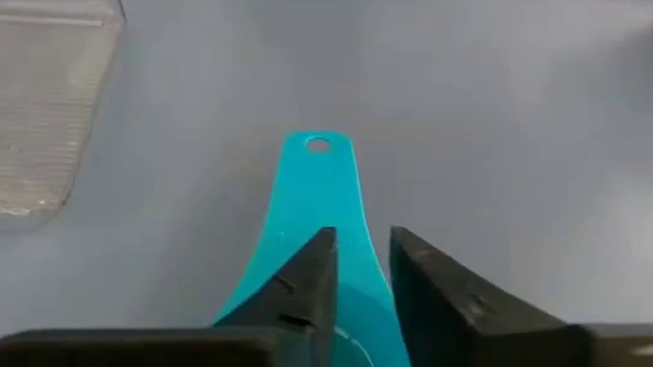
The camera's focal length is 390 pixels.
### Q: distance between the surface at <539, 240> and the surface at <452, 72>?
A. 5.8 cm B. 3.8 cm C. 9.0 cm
C

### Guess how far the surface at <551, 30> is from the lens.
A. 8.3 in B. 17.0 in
A

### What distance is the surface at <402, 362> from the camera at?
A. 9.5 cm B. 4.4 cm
A

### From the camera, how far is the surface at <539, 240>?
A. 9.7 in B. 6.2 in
B

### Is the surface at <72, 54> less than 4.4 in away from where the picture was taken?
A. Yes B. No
B

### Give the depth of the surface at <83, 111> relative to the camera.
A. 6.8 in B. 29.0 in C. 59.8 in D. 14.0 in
A

